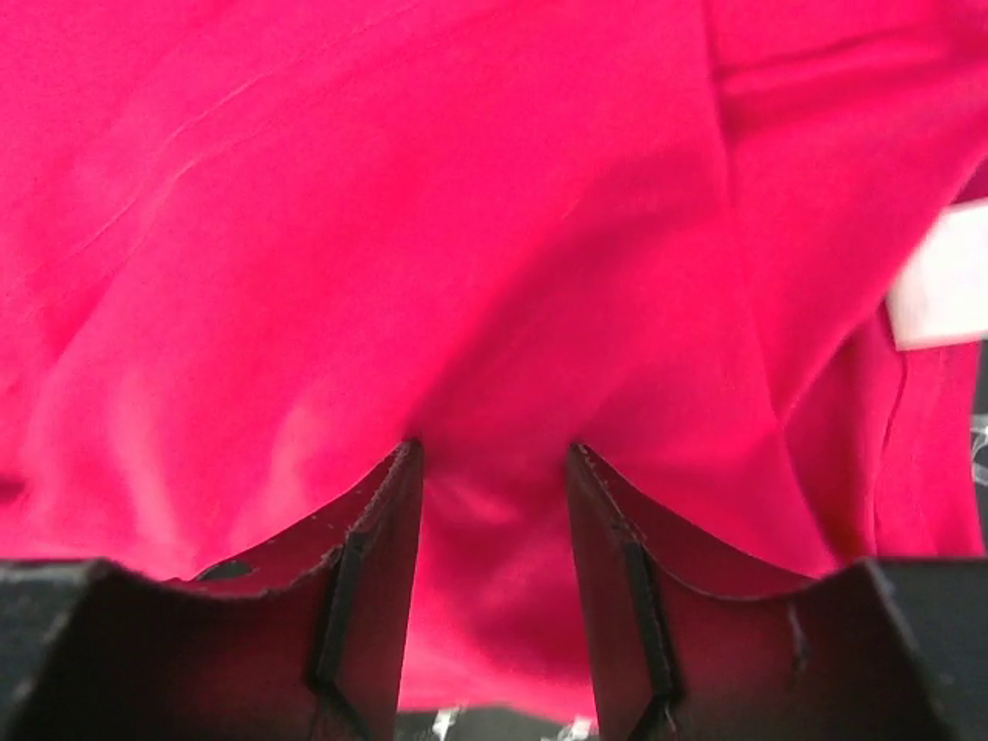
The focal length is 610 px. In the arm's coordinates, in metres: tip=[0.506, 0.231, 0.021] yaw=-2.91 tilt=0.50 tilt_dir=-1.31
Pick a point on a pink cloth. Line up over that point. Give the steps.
Pink cloth: pixel (311, 235)
Going straight down, the gripper lands at: (492, 455)
Gap right in the picture ≈ -0.040 m
Gap up in the picture ≈ 0.054 m
Picture right, in the arm's axes = (cos(yaw), sin(yaw)) = (cos(-2.91), sin(-2.91)) = (-0.973, -0.230)
Picture up, in the arm's axes = (-sin(yaw), cos(yaw)) = (0.230, -0.973)
Move = gap right * picture right + gap up * picture up = -0.040 * (-0.973, -0.230) + 0.054 * (0.230, -0.973) = (0.051, -0.043) m
New position = tip + move = (0.506, 0.231) + (0.051, -0.043) = (0.557, 0.188) m
Length of the move = sqrt(0.051^2 + (-0.043)^2) = 0.067 m
Lined up to begin with (within 0.02 m)? 0.067 >= 0.02, so no
